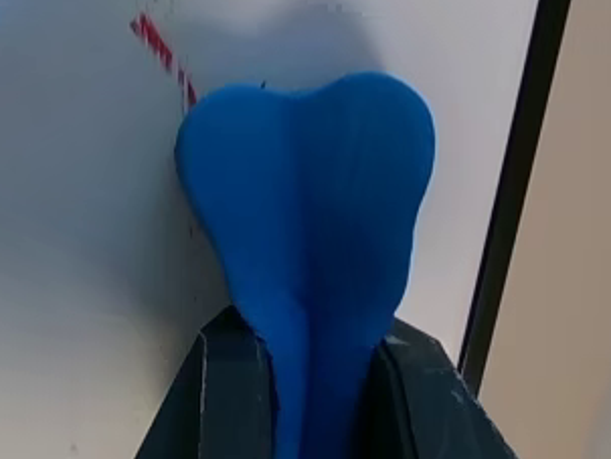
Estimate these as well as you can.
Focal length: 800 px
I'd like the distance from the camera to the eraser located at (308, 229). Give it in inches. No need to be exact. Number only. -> 4
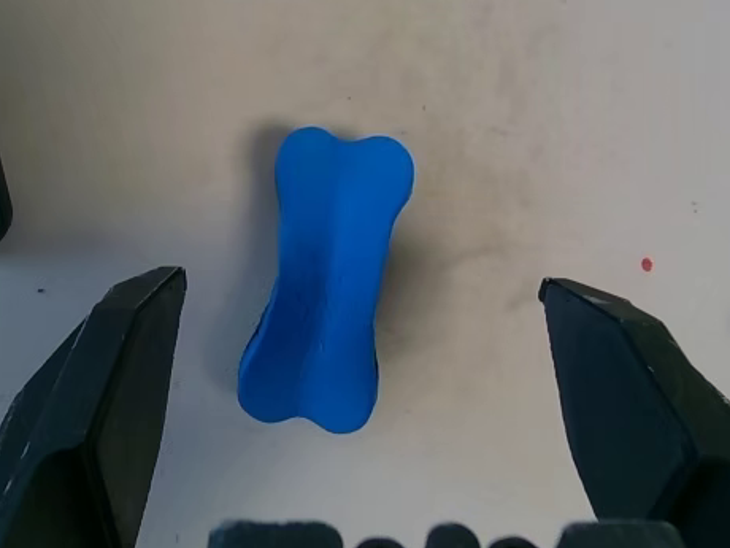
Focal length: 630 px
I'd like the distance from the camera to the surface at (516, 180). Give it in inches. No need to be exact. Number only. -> 7
